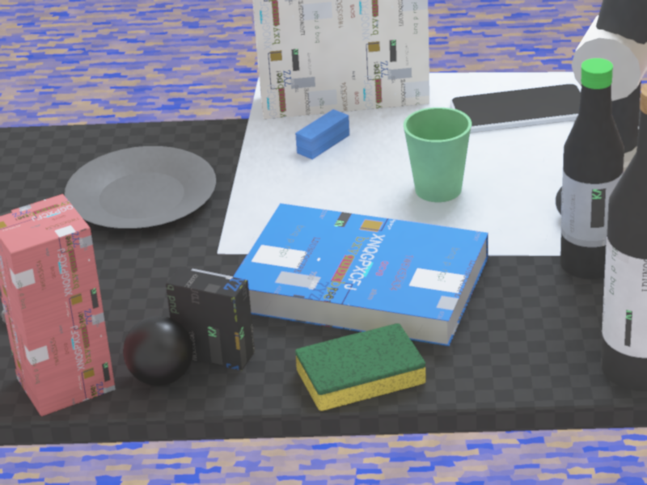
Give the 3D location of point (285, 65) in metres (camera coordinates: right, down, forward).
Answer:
(-0.045, -0.207, 2.041)

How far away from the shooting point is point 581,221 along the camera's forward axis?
174.2 centimetres

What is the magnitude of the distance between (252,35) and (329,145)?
1946 mm

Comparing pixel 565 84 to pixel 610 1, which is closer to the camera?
pixel 610 1

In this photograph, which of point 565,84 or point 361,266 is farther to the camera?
point 565,84

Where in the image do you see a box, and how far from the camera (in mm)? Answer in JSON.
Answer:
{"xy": [53, 305], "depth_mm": 1590}

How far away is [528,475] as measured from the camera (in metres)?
2.680

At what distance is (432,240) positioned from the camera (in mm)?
1797

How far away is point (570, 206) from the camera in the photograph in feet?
5.717

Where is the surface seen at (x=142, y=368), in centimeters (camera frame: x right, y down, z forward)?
(-17.0, 11.8, 163.8)

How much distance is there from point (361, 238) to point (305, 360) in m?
0.198

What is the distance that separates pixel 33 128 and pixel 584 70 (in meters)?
0.733

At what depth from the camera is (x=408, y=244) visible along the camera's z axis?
5.883ft

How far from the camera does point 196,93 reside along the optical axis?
3.718m

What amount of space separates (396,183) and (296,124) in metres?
0.180

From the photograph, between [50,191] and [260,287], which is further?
[50,191]

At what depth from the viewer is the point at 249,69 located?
12.448 ft

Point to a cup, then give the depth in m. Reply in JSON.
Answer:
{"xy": [437, 151], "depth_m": 1.863}

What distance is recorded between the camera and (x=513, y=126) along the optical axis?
2.030 metres
